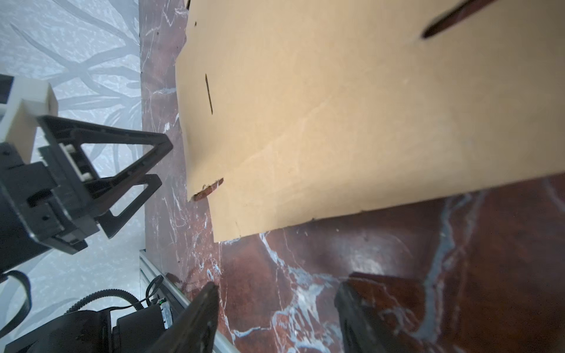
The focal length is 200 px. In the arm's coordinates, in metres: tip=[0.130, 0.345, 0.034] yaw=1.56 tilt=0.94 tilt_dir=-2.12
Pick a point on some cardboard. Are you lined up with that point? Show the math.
Cardboard: at (360, 116)
Going straight down, the gripper lands at: (310, 274)
Gap right in the image ~ 0.027 m
Gap up in the image ~ 0.075 m
Image right, in the arm's axes = (cos(yaw), sin(yaw)) = (cos(1.56), sin(1.56)) = (0.011, 1.000)
Image up, in the arm's axes = (-sin(yaw), cos(yaw)) = (-1.000, 0.011)
Move = gap right * image right + gap up * image up = 0.027 * (0.011, 1.000) + 0.075 * (-1.000, 0.011) = (-0.075, 0.028) m
New position = tip + move = (0.130, 0.345) + (-0.075, 0.028) = (0.055, 0.373) m
Length of the move = sqrt((-0.075)**2 + 0.028**2) = 0.080 m
Lined up (within 0.02 m)? 0.080 >= 0.02, so no
